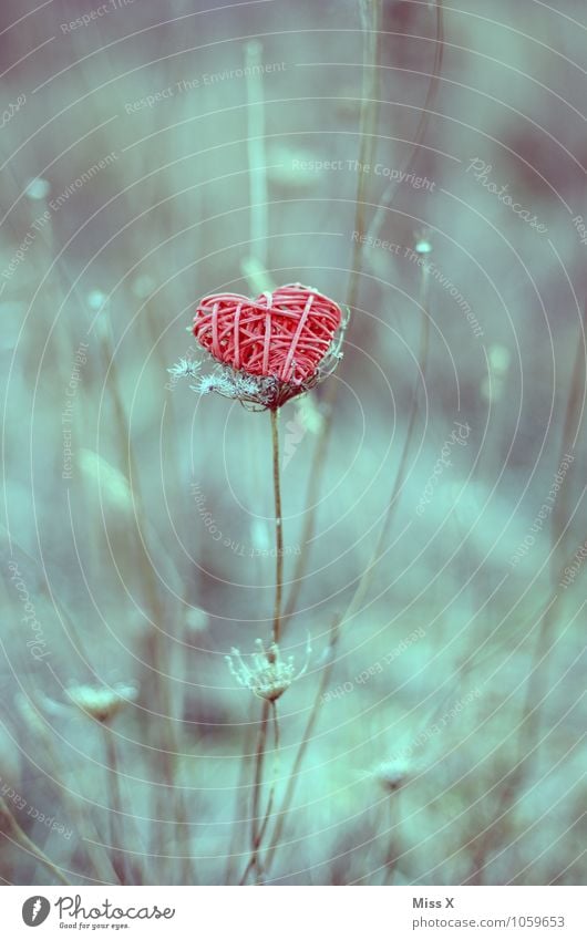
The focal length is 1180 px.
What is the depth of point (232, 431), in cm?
42.5
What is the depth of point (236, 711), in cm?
42.1
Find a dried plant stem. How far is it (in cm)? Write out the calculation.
Pixel: (363, 579)
Edges: (266, 867), (425, 269)
Span in the image = √((425 − 266)² + (867 − 269)²) = 619 px
True span ≈ 22.4 cm
Distance = focal length × true span ÷ span in the image = 1180 × 22.4 ÷ 619 = 42.7 cm
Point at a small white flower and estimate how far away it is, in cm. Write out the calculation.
Pixel: (266, 671)
Edges: (230, 671), (307, 668)
Span in the image = √((307 − 230)² + (671 − 668)²) = 77 px
True span ≈ 2.7 cm
Distance = focal length × true span ÷ span in the image = 1180 × 2.7 ÷ 77 = 41.4 cm
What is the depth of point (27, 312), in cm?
42.0
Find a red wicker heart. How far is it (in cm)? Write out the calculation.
Pixel: (269, 331)
Edges: (194, 329), (335, 332)
Span in the image = √((335 − 194)² + (332 − 329)²) = 141 px
True span ≈ 4.3 cm
Distance = focal length × true span ÷ span in the image = 1180 × 4.3 ÷ 141 = 36.0 cm
